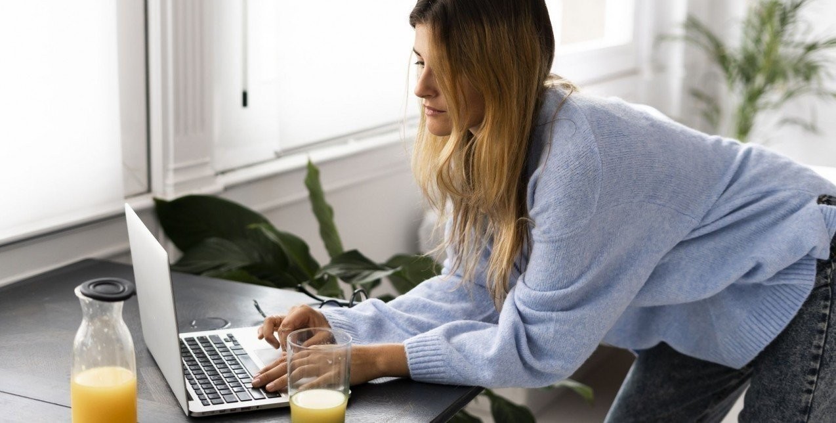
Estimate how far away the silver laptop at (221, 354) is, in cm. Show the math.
Edge pixels: (129, 250), (288, 405)
Real span ≈ 28.9 cm
Apparent span = √((288 − 129)² + (405 − 250)²) = 222 px
Focal length ≈ 900 px
Distance = focal length × real span / apparent span = 900 × 28.9 / 222 = 117.2 cm
